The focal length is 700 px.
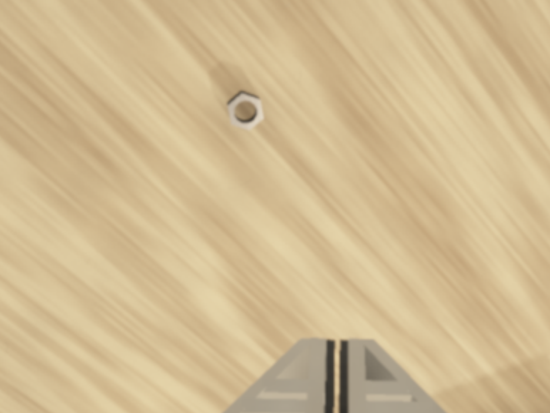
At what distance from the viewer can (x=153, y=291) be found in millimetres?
304

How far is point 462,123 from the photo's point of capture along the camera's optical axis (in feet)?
0.960

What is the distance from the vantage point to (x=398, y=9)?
274 mm

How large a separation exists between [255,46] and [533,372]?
0.211m

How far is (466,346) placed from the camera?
332 millimetres

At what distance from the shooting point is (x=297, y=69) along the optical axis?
10.95 inches

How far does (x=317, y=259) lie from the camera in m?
0.307

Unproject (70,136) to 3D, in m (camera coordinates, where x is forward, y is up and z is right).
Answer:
(0.278, 0.027, -0.079)

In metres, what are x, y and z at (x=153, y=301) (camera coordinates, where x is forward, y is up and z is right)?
(0.306, -0.041, -0.053)

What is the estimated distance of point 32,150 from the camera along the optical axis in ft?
0.914

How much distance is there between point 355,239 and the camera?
0.306m
